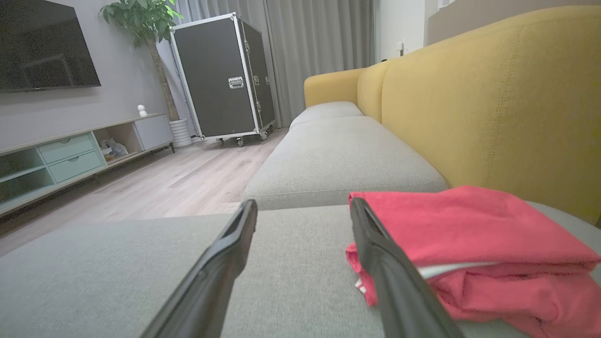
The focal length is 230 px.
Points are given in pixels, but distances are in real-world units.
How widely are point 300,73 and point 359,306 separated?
3.594 m

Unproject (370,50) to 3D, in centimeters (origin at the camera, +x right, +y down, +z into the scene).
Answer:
(95.8, -189.6, 316.9)

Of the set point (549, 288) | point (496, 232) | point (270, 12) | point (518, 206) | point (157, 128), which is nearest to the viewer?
point (549, 288)

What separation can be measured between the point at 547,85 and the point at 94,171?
2.670m

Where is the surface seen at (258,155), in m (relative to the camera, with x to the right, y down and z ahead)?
(-0.423, -0.312, 2.276)

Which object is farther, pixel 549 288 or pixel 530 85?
pixel 530 85

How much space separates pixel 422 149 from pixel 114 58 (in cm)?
331.4

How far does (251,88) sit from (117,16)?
1712mm

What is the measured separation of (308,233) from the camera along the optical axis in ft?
1.128

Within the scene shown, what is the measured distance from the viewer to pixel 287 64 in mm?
3321

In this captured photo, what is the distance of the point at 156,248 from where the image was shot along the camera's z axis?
1.174ft

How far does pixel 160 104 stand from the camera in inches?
124.32

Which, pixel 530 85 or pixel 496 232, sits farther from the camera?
pixel 530 85

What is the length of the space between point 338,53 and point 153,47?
238.4 cm

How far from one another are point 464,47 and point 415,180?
13.75 inches

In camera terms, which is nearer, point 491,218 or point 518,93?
point 491,218

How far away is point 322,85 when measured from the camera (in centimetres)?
259.4

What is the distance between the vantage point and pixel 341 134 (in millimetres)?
993

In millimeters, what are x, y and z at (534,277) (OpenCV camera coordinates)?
(204, 79, 192)

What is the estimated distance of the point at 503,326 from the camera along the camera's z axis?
0.187 m

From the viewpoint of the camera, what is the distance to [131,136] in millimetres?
2376

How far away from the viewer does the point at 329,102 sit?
2.631 m

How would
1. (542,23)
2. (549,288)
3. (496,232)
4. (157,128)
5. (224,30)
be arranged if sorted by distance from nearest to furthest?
1. (549,288)
2. (496,232)
3. (542,23)
4. (224,30)
5. (157,128)
